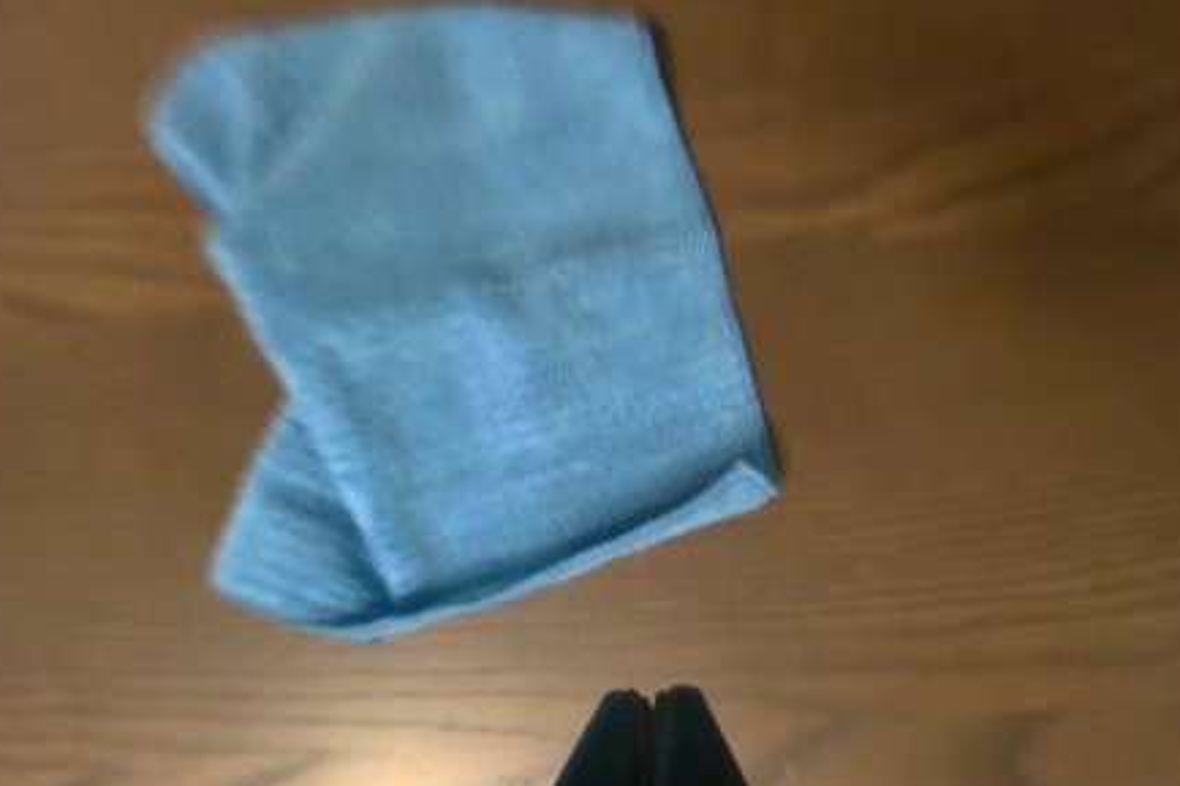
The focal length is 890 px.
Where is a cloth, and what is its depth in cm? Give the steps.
Position in the image: (479, 303)
Opposite edges: (419, 7), (506, 599)
Apparent size = √((506 − 419)² + (599 − 7)²) = 598 px
Actual size ≈ 22.7 cm
Depth = focal length × actual size ÷ apparent size = 890 × 22.7 ÷ 598 = 33.8 cm
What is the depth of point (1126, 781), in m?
0.32
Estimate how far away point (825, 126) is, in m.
0.34
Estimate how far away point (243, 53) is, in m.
0.34
